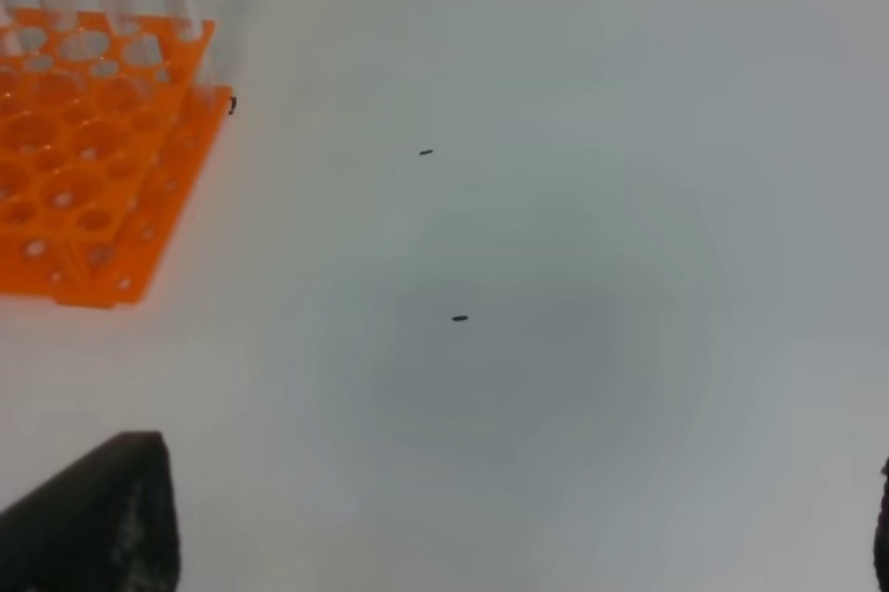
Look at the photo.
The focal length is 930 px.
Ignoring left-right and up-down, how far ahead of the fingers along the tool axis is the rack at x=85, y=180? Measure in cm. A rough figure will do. 34
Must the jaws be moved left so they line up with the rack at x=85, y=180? yes
